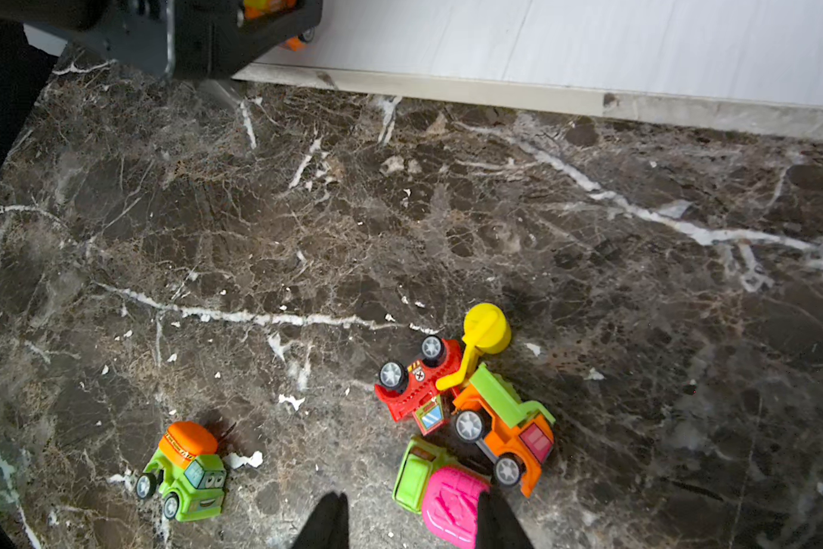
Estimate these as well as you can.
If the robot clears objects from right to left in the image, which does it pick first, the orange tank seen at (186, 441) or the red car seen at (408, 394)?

the red car

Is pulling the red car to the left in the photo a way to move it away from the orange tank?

no

